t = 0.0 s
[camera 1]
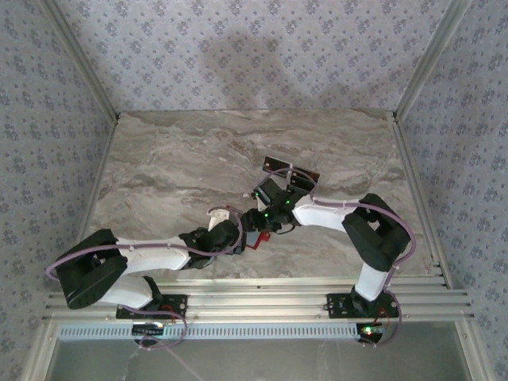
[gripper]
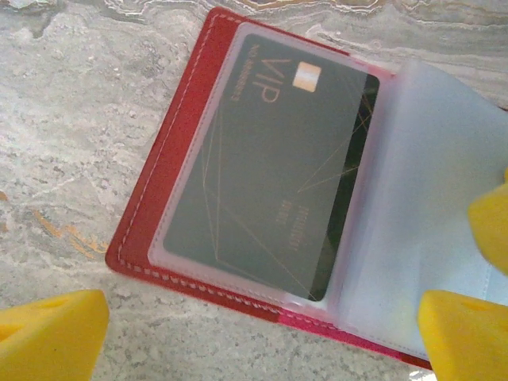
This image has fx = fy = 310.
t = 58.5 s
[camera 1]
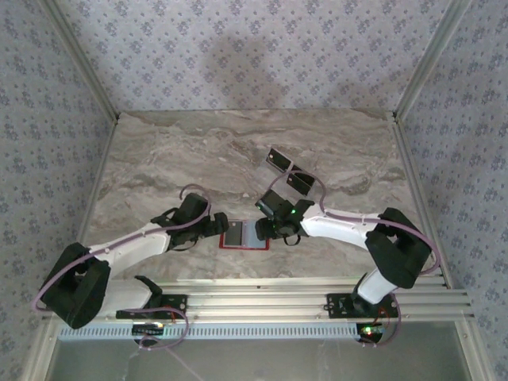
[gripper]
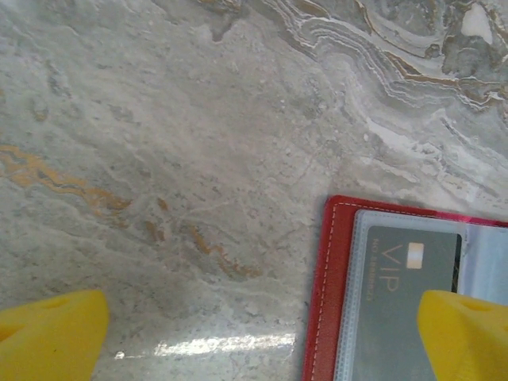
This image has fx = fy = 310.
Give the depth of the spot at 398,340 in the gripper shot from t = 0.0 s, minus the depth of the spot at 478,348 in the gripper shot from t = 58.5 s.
2.8 cm

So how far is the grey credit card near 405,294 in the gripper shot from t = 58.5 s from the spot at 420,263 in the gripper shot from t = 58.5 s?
1.6 cm

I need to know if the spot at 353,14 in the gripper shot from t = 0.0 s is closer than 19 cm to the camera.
Yes

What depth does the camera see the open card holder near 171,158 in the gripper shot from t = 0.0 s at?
10.8 cm

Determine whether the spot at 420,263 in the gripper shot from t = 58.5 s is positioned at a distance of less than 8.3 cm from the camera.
No

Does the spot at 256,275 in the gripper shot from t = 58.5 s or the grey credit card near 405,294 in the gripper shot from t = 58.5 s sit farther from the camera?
The grey credit card near 405,294 in the gripper shot from t = 58.5 s

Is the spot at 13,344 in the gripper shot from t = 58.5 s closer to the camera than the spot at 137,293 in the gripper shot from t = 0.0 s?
Yes

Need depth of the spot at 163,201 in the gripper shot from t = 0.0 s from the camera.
10.4 cm

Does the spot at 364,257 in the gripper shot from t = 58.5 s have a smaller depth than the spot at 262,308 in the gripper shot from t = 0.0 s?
No

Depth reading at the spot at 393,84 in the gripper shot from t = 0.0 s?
11.7 cm

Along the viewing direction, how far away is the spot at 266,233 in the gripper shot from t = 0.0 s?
10.2 cm

